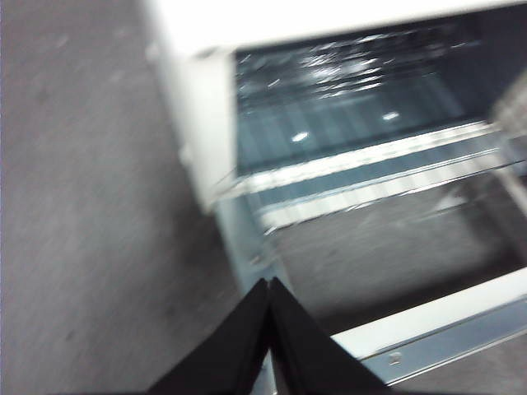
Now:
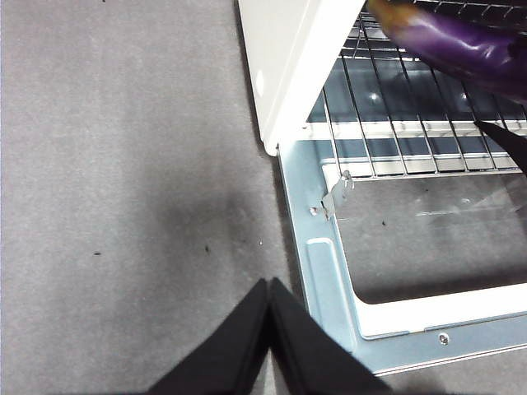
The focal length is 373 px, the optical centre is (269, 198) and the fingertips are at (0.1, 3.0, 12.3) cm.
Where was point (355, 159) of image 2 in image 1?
[292, 201]
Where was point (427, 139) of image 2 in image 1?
[366, 166]
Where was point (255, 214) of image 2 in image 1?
[211, 270]
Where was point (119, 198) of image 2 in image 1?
[83, 280]
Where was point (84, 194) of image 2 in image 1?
[51, 282]
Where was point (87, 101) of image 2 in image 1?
[42, 197]
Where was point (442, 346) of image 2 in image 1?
[395, 365]
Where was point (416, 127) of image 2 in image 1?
[352, 158]
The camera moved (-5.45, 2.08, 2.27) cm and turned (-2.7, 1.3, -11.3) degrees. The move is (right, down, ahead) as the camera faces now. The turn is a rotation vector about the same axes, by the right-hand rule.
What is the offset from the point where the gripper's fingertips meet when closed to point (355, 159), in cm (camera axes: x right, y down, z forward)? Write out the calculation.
Same point in image 1: (292, 201)
Lens distortion: small
Corrected for the turn = (292, 201) rotated by (2.7, -1.3, 11.3) degrees = (284, 187)
Shift in x = 284 - 355 = -71 px
Pixels from centre = 284 - 269 = 15 px
Depth = (focal length * move right - pixels from centre * move ahead) / shift = (373 * (-5.45) - 15 * 2.27) / (-71) = (-2032.85 - 34.05) / (-71) = -2066.9 / (-71) = 29.1 cm
Right of the camera = (x - centre x) * depth / focal length = (355 - 269) * 29.1 / 373 = 6.7 cm
Down from the camera = (y - centre y) * depth / focal length = (159 - 198) * 29.1 / 373 = -3.0 cm
Offset = (right, down, depth) - fingertips = (6.7, -3.0, 29.1) - (0.1, 3.0, 12.3) = (6.6, -6.0, 16.8) cm
Between the fingers? no
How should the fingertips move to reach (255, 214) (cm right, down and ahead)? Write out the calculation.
Same point in image 1: (211, 270)
Lens distortion: small
Corrected for the turn = (211, 270) rotated by (2.7, -1.3, 11.3) degrees = (192, 239)
Shift in x = 192 - 255 = -63 px
Pixels from centre = 192 - 269 = -77 px
Depth = (focal length * move right - pixels from centre * move ahead) / shift = (373 * (-5.45) - (-77) * 2.27) / (-63) = (-2032.85 - (-174.79)) / (-63) = -1858.06 / (-63) = 29.5 cm
Right of the camera = (x - centre x) * depth / focal length = (255 - 269) * 29.5 / 373 = -1.1 cm
Down from the camera = (y - centre y) * depth / focal length = (214 - 198) * 29.5 / 373 = 1.3 cm
Offset = (right, down, depth) - fingertips = (-1.1, 1.3, 29.5) - (0.1, 3.0, 12.3) = (-1.2, -1.7, 17.2) cm
Between the fingers? no
